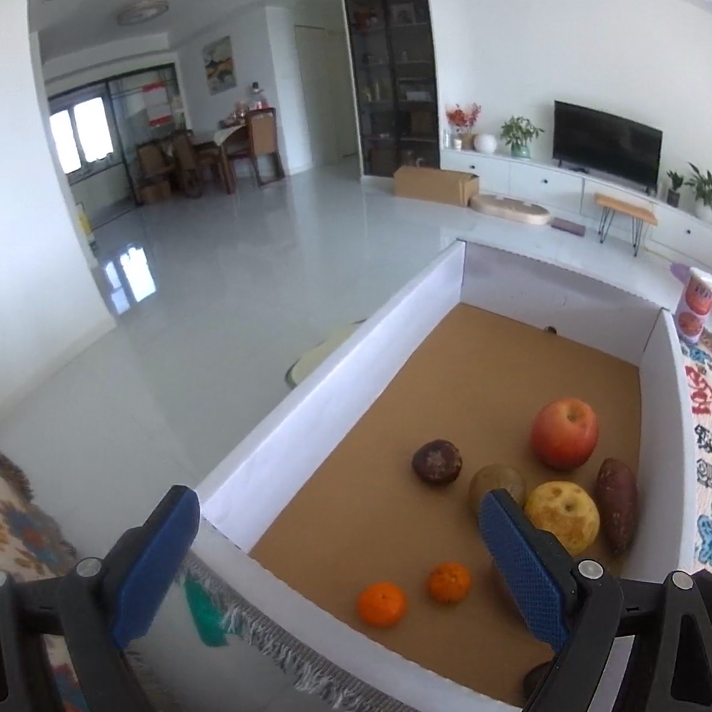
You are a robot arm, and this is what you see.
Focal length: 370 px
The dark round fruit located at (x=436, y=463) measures 3.9 cm across.
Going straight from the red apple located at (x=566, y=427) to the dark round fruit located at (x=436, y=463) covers 12.0 cm.
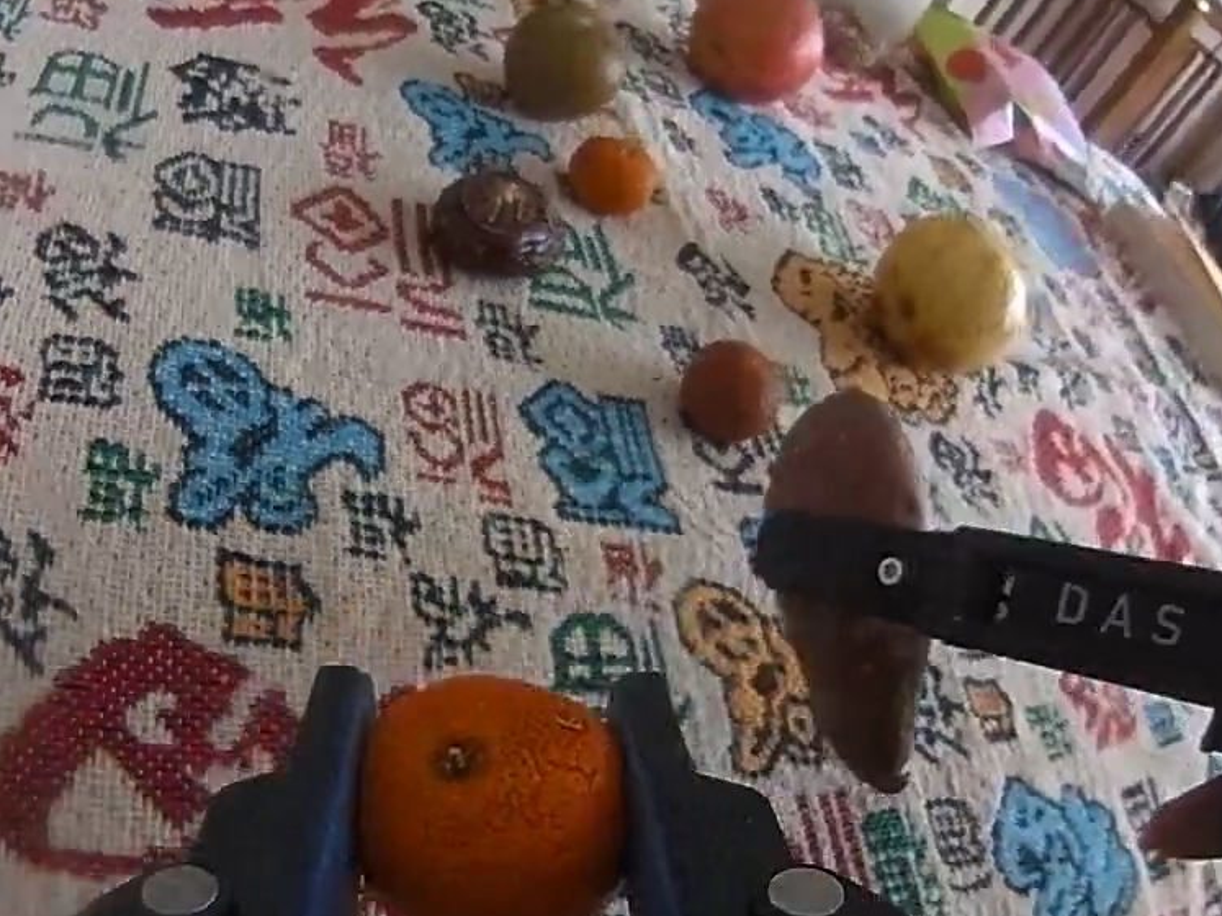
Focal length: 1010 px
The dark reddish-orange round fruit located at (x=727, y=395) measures 3.1 cm across.
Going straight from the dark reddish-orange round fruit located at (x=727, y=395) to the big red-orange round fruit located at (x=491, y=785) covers 21.9 cm.
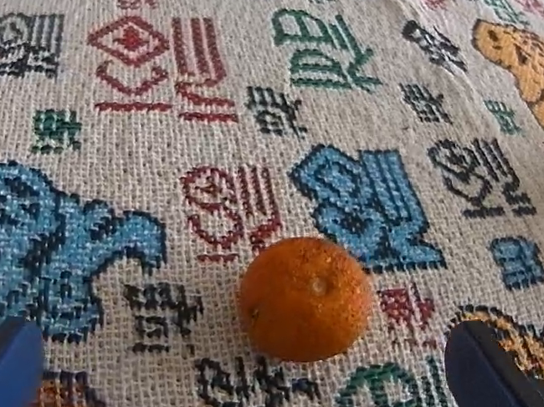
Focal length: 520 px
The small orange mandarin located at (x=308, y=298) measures 3.3 cm across.
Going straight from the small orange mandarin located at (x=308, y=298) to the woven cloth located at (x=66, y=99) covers 10.6 cm.
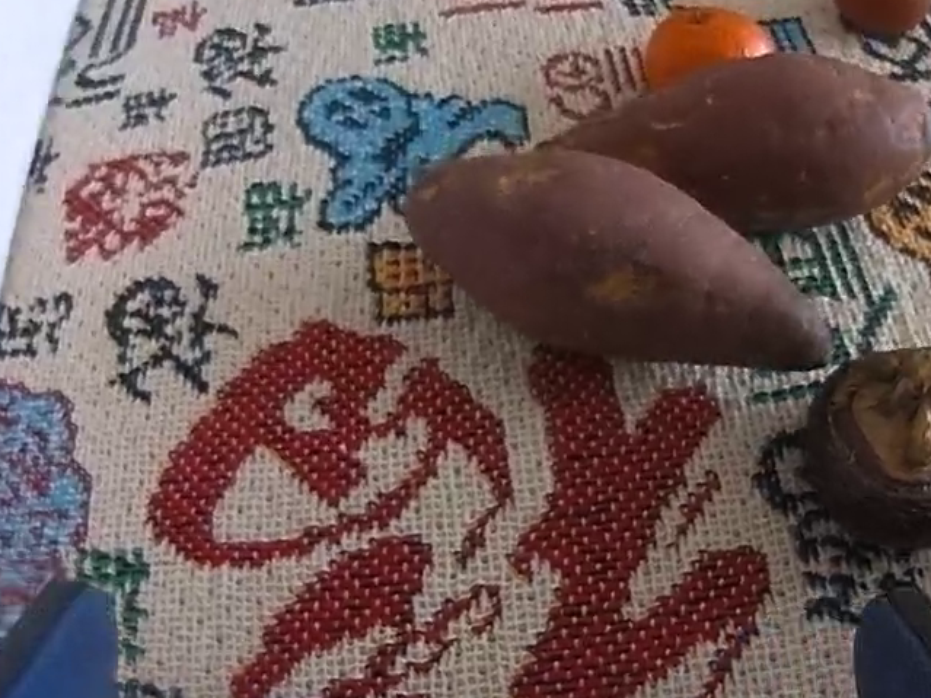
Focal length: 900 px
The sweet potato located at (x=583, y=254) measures 3.7 cm across.
